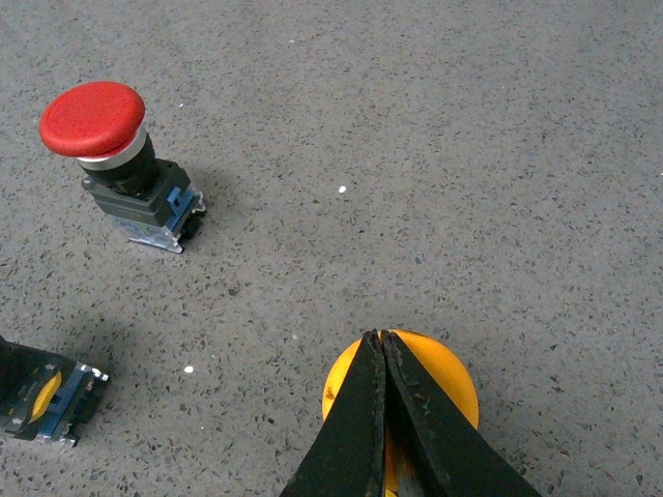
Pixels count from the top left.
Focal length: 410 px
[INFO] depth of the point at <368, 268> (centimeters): 18.3
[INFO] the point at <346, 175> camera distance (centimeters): 20.9
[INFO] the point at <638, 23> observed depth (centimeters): 25.5
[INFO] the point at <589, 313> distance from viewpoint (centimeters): 16.8
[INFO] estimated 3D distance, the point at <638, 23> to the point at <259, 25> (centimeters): 24.1
